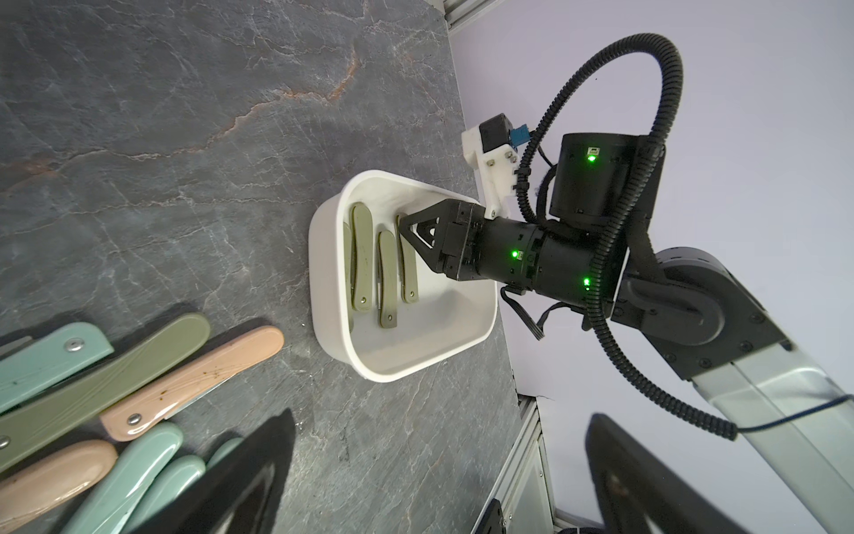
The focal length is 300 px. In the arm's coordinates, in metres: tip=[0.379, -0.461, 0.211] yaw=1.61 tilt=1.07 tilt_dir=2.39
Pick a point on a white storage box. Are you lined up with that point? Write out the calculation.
White storage box: pixel (449, 321)
Going straight down, the gripper lands at: (221, 379)
Error right in the picture ≈ 0.256 m
Error up in the picture ≈ 0.038 m
Picture right, in the arm's axes = (cos(yaw), sin(yaw)) = (cos(1.61), sin(1.61)) = (-0.039, 0.999)
Picture up, in the arm's axes = (-sin(yaw), cos(yaw)) = (-0.999, -0.039)
Move = error right × picture right + error up × picture up = 0.256 × (-0.039, 0.999) + 0.038 × (-0.999, -0.039) = (-0.048, 0.254) m
New position = tip + move = (0.379, -0.461) + (-0.048, 0.254) = (0.331, -0.207) m
Distance to move = √((-0.048)² + 0.254²) = 0.258 m
Lined up (within 0.02 m)? 0.258 ≥ 0.02, so no
